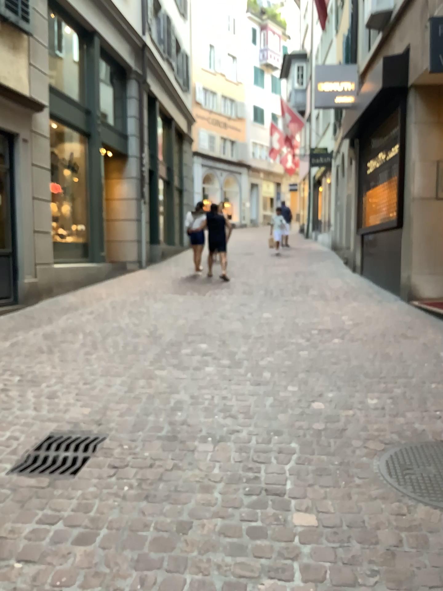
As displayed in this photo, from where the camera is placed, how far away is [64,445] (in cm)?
283

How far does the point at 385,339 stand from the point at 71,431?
3.13m

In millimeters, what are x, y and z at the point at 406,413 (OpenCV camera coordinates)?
(1167, 781, 3145)

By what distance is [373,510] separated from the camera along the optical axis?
2.13 meters

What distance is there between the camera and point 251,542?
6.40 feet

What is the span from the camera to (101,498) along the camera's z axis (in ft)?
7.46

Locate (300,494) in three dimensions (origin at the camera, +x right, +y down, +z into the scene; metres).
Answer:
(0.36, 0.93, 2.26)

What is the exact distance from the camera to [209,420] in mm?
3094

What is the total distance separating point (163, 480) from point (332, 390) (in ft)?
5.18

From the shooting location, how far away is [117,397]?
11.6 ft

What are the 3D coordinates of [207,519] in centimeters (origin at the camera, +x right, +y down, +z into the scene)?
(-5, 97, 210)

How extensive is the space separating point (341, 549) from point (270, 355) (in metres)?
2.59

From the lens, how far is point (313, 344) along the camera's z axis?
4777mm

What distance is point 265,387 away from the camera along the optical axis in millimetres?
3643

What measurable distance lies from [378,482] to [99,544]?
1.28 metres

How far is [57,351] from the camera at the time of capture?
181 inches

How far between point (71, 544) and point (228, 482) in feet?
2.46
